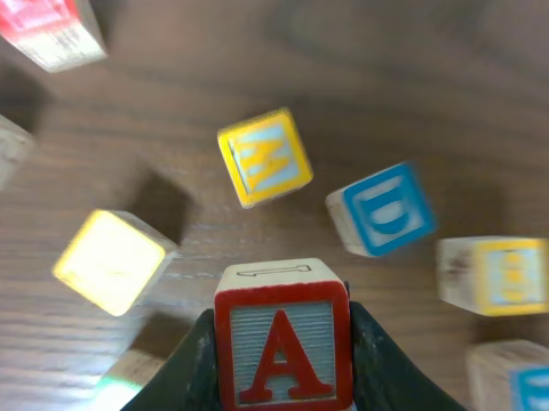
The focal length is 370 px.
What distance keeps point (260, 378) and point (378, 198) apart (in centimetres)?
9.1

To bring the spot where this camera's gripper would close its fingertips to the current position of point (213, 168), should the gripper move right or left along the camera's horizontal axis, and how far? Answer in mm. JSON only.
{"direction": "left", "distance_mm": 29}

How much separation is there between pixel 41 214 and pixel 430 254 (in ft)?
0.607

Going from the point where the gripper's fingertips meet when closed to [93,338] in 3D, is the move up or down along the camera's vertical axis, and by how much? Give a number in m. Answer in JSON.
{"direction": "down", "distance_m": 0.026}

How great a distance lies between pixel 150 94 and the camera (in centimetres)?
17.6

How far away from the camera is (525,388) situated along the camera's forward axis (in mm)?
149

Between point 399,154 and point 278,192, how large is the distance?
73 millimetres

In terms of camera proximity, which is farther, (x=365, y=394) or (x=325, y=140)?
(x=325, y=140)

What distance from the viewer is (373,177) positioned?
0.150m

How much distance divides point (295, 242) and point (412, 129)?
81 millimetres

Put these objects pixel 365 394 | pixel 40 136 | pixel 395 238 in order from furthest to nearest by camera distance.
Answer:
pixel 40 136, pixel 395 238, pixel 365 394

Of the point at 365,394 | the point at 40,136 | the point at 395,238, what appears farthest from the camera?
the point at 40,136

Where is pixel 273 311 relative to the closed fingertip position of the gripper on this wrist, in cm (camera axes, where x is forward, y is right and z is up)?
(-1.2, 0.0, 1.1)

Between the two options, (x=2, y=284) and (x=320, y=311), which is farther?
(x=2, y=284)

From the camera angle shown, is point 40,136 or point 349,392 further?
point 40,136

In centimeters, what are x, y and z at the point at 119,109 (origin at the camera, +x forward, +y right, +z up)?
(17.5, -7.3, 4.6)

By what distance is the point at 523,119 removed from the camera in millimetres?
190

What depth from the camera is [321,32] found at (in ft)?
0.605

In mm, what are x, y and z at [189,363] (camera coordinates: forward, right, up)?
(68, -16, -29)

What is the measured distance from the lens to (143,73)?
0.580ft

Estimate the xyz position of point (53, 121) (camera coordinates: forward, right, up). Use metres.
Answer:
(0.173, -0.104, 0.039)

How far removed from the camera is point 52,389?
16.6 centimetres

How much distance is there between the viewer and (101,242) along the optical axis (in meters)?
0.140

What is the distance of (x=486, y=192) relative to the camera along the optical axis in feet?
0.610

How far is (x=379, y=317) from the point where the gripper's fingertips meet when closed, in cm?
10.0

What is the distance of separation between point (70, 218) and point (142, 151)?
45 mm

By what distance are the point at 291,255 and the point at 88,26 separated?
5.30 inches
